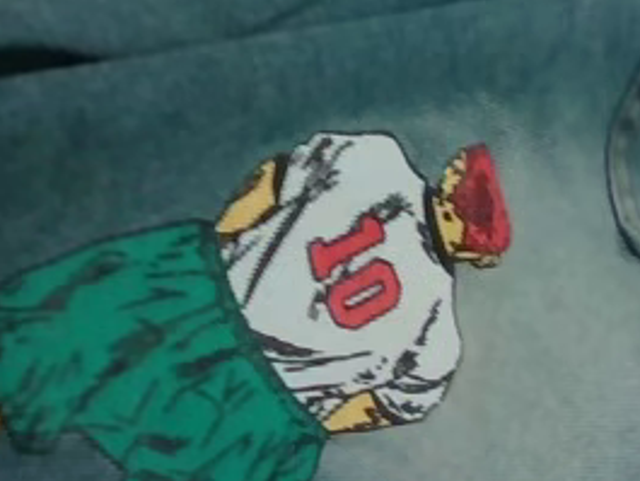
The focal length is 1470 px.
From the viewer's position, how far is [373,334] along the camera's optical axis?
286mm

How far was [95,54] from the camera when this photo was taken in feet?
0.815

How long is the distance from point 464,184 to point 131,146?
0.093m

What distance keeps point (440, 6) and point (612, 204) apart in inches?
3.32

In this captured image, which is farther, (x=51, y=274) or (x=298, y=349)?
(x=298, y=349)

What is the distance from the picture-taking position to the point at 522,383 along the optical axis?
0.309 m

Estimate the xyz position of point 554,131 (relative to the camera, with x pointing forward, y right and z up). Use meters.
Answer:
(0.347, 0.055, 0.026)

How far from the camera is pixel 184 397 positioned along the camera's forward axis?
0.817 ft

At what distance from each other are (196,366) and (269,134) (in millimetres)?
47

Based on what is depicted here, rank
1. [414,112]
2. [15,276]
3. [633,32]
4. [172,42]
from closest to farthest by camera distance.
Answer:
[15,276] < [172,42] < [414,112] < [633,32]

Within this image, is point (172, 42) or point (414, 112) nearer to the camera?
point (172, 42)

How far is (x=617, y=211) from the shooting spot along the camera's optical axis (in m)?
0.361

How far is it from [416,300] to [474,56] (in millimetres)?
54

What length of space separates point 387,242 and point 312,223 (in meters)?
0.022

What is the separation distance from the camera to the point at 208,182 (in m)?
0.261

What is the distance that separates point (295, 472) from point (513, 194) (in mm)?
102

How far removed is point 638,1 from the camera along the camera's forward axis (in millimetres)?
367

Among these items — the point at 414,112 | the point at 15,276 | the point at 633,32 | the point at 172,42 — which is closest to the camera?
the point at 15,276

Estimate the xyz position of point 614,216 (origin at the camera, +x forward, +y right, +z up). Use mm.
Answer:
(360, 72, 6)

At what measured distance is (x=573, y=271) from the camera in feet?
1.111

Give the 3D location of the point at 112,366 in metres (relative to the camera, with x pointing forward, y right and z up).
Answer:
(0.241, -0.034, -0.021)

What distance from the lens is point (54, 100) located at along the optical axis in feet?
0.774

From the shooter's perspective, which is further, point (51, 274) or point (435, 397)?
point (435, 397)
